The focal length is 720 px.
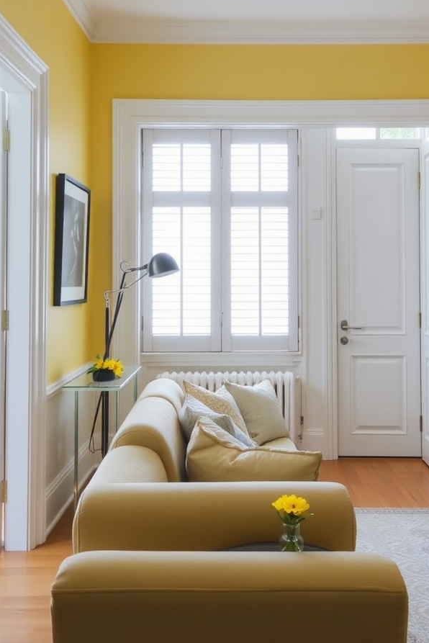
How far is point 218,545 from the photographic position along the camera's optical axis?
2.13 metres

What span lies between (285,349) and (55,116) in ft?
8.22

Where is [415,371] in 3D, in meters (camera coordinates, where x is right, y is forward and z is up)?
(1.58, 5.74, -0.38)

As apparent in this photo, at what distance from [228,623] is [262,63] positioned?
4.13 m

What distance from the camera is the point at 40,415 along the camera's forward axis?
3.89 meters

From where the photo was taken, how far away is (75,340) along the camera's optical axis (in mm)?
4662

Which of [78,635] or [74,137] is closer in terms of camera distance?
[78,635]

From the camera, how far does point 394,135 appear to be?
223 inches

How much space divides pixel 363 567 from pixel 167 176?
411 centimetres

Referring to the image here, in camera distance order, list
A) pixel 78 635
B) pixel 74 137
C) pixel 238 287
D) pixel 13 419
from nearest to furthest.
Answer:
pixel 78 635 → pixel 13 419 → pixel 74 137 → pixel 238 287

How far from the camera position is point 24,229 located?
3701mm

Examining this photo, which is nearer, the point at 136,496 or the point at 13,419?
the point at 136,496

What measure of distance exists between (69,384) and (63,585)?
8.62ft

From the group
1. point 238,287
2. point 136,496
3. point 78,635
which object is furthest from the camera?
point 238,287

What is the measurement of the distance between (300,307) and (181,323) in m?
0.91

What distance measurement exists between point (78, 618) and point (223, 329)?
3.92 meters

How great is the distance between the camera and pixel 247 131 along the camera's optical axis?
17.6 ft

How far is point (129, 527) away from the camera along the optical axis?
6.86ft

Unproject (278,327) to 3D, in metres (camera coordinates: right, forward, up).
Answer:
(0.49, 5.51, -0.04)

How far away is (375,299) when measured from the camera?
224 inches

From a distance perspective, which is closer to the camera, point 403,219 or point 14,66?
point 14,66

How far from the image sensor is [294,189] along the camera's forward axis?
17.8ft

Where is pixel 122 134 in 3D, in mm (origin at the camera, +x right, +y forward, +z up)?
(-648, 5008, 1319)
